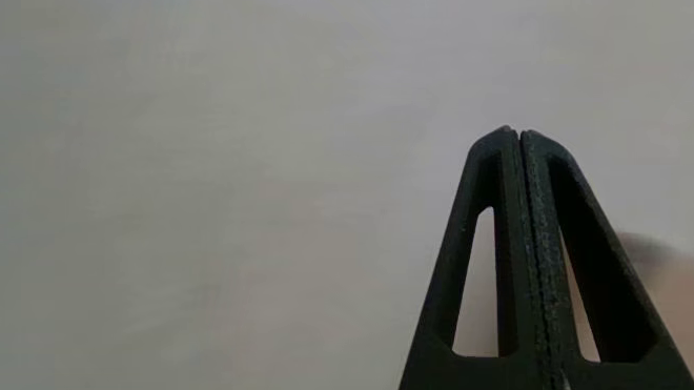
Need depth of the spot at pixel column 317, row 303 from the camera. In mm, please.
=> It's roughly 574 mm from the lens.
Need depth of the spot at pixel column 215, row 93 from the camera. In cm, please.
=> That's 56.1 cm.
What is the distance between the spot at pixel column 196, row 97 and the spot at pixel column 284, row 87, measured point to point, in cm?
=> Straight line: 6.8 cm.
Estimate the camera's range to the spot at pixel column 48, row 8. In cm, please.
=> It's about 54.0 cm away.
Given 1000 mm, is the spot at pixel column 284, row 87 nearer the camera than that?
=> yes
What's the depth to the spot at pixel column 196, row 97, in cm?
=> Roughly 55.8 cm.
